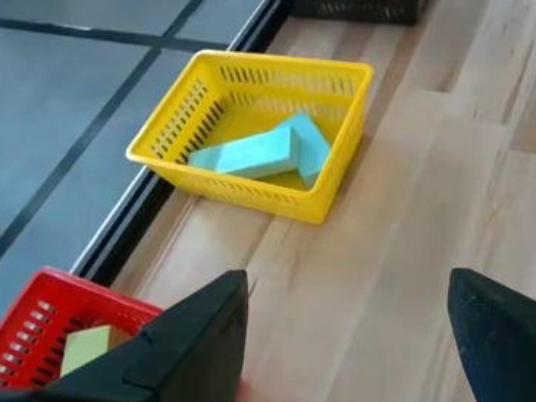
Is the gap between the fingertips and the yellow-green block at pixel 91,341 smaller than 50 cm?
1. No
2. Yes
2
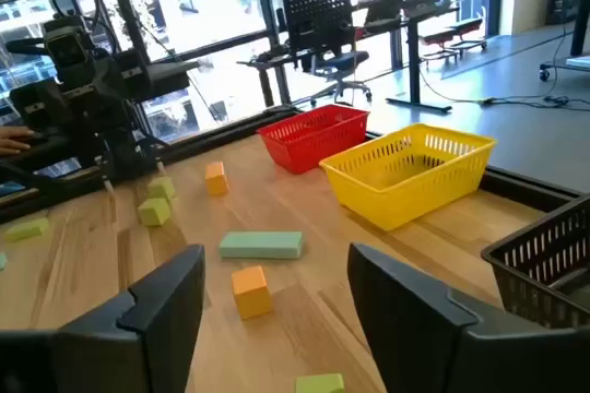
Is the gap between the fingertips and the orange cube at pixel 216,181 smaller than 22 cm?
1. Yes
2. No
2
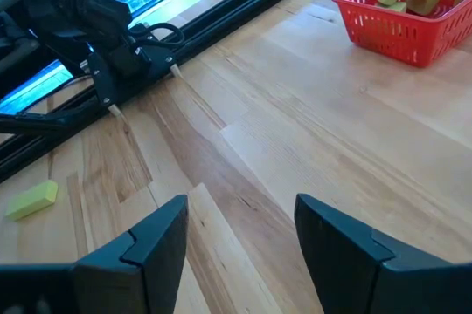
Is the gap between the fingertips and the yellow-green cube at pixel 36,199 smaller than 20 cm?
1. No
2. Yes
1
